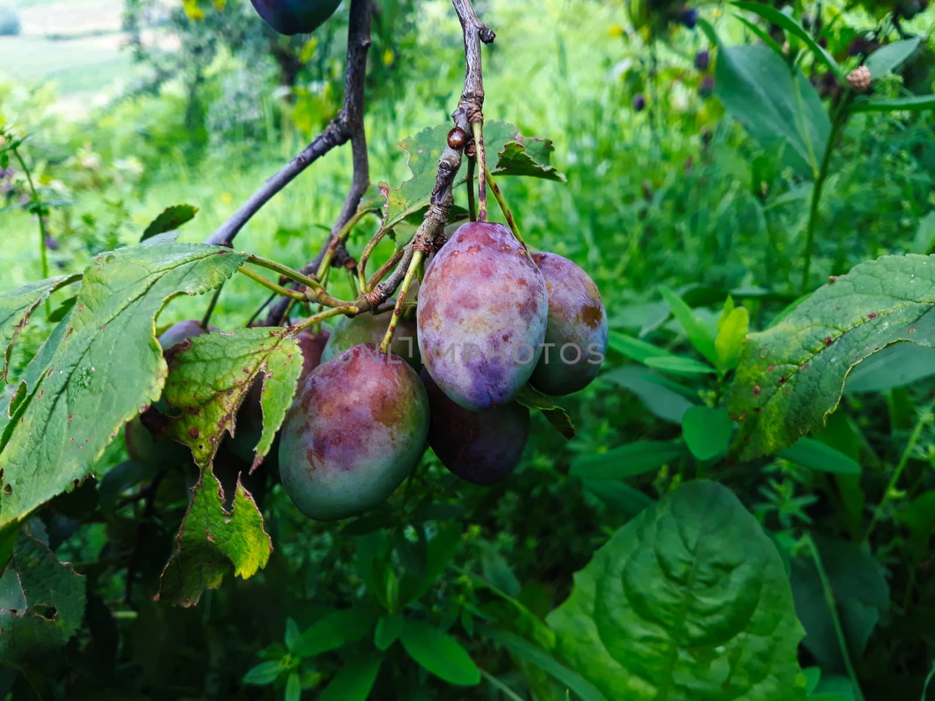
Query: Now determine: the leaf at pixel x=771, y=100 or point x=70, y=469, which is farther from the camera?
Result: the leaf at pixel x=771, y=100
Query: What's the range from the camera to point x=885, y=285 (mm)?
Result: 264 mm
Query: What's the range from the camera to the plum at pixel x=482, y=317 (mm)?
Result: 207 mm
